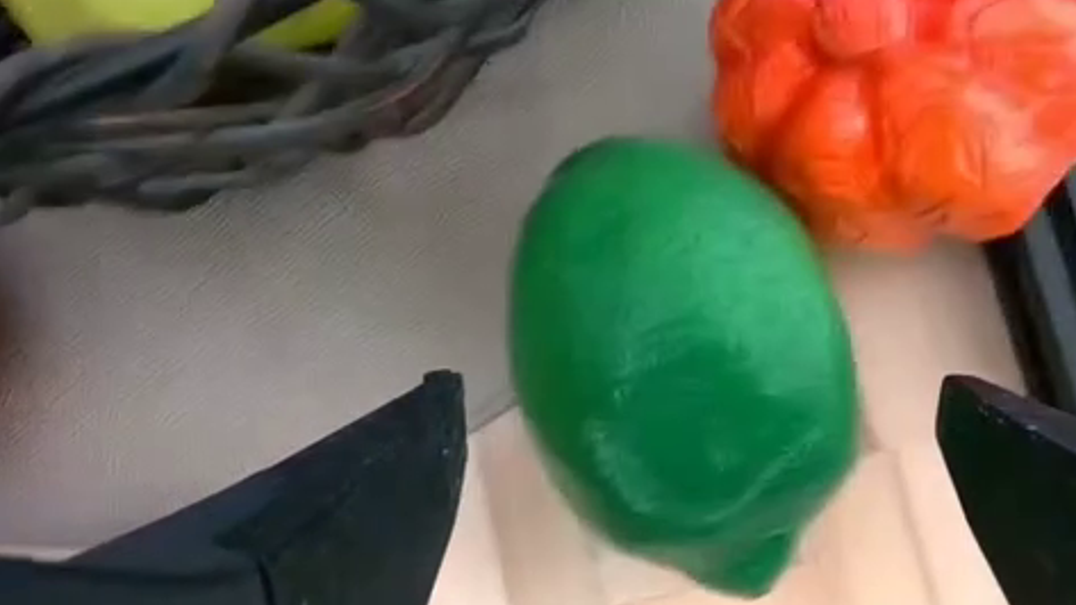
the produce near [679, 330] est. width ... 3 inches
